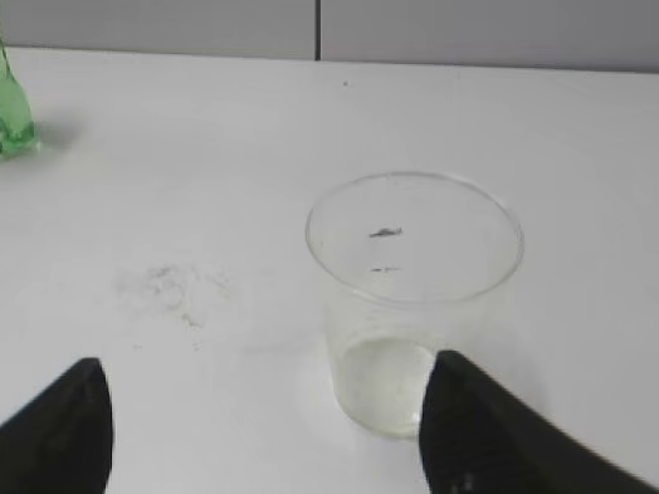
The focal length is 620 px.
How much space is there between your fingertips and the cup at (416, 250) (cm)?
~16.6 cm
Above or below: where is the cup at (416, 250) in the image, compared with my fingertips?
above
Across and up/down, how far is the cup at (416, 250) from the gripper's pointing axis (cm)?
6.7 cm to the right and 2.7 cm down
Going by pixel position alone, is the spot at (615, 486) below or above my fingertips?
below
